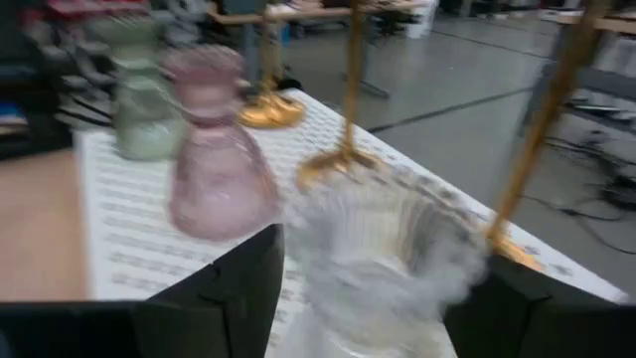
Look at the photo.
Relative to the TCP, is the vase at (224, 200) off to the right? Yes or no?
no
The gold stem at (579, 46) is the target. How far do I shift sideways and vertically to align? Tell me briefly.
0.067 meters to the right and 0.060 meters up, roughly.
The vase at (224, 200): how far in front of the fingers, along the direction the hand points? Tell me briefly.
0.067 meters.
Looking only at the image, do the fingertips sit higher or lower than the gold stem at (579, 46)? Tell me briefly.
In the image, the fingertips appear lower than the gold stem at (579, 46).
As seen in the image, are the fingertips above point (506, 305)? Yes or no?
Yes.
